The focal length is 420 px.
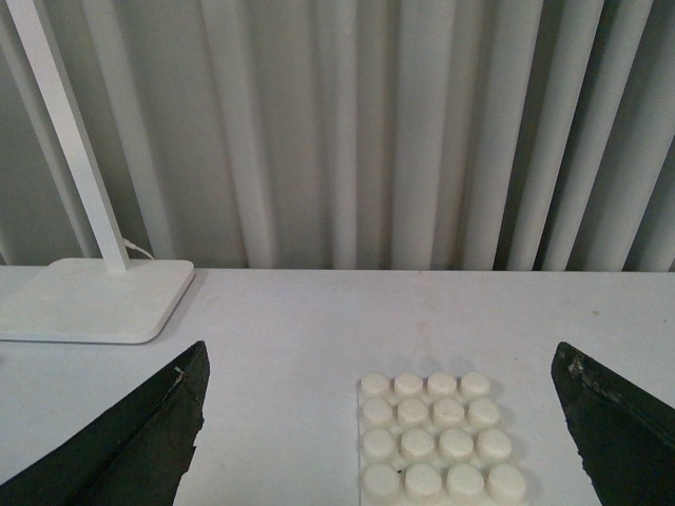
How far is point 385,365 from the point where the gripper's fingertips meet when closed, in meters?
0.345

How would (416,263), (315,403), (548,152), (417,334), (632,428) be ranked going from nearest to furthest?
(632,428) < (315,403) < (417,334) < (548,152) < (416,263)

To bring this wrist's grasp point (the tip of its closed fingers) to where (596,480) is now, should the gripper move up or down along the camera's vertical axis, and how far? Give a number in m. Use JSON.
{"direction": "down", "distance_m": 0.023}

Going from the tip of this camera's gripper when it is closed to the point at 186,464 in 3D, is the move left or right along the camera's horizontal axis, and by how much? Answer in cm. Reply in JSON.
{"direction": "left", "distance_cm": 4.0}

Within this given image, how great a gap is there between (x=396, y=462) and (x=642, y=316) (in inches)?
14.31

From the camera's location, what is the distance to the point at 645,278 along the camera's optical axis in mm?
555

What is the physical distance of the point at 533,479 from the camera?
0.321 metres

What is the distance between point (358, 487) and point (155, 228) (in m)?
0.479

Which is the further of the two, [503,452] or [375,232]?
[375,232]

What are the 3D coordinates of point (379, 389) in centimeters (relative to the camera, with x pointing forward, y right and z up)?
(39.8, 3.9, -12.5)

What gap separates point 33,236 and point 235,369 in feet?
1.562

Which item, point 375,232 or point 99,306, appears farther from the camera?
point 375,232

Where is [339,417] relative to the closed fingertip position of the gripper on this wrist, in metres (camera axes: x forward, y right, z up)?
(0.276, -0.007, -0.121)

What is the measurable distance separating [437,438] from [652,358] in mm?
261

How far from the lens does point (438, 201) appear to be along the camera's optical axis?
596 millimetres

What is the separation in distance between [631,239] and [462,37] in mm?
354

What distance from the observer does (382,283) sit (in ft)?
1.851

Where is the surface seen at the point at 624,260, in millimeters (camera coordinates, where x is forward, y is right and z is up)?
(585, 403, -4)

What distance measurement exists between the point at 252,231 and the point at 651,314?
0.527 meters

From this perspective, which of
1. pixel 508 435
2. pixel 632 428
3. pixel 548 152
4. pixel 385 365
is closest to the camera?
pixel 632 428

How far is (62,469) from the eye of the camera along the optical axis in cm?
6.1

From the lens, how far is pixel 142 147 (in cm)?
56.2

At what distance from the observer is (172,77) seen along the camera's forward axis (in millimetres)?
539

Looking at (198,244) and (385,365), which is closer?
(385,365)

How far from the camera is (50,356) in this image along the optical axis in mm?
444

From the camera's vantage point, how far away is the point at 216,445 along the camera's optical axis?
355 millimetres

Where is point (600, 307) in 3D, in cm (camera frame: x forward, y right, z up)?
(50.9, 32.1, -6.0)
